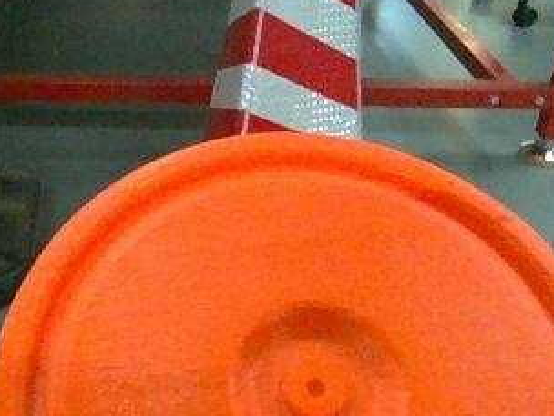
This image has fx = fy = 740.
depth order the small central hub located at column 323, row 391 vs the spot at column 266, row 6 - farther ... The spot at column 266, row 6
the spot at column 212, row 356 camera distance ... 6 centimeters
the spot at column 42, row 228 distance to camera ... 112 centimeters
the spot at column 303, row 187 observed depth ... 7 centimeters
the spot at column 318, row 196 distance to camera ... 7 centimeters
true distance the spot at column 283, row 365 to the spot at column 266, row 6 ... 87 centimeters
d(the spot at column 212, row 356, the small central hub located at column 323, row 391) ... 1 centimeter
